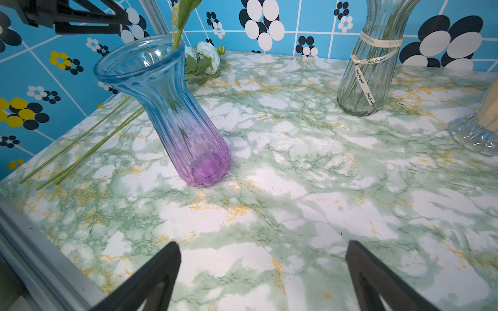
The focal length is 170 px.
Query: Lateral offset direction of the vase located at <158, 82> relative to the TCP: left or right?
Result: Left
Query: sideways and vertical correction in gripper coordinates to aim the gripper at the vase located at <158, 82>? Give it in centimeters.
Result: Left by 11 cm, up by 7 cm
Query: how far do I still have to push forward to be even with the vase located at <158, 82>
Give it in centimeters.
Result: ~14 cm
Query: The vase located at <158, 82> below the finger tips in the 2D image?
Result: No
